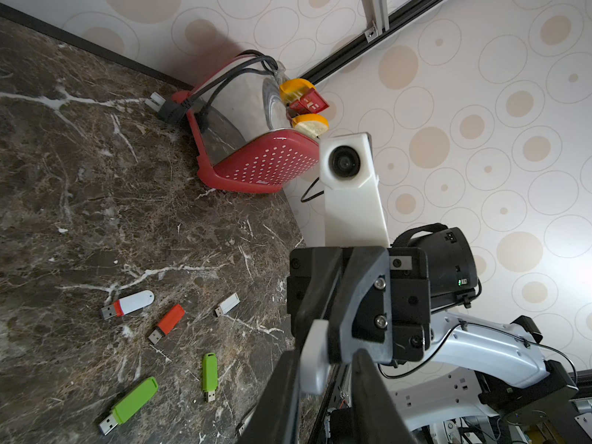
A gripper closing on the white usb drive needs an opening of about 11 mm.
